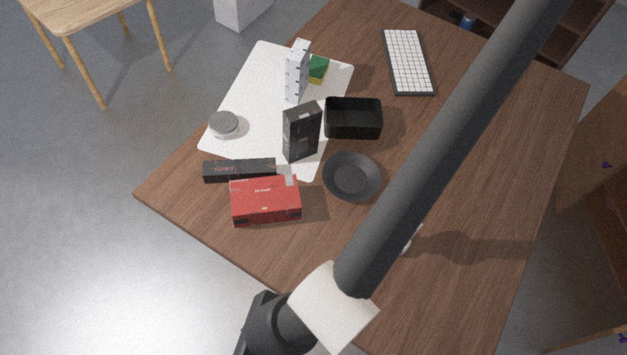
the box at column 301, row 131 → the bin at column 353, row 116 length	0.259 m
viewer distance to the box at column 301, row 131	1.017 m
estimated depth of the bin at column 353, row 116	1.219 m
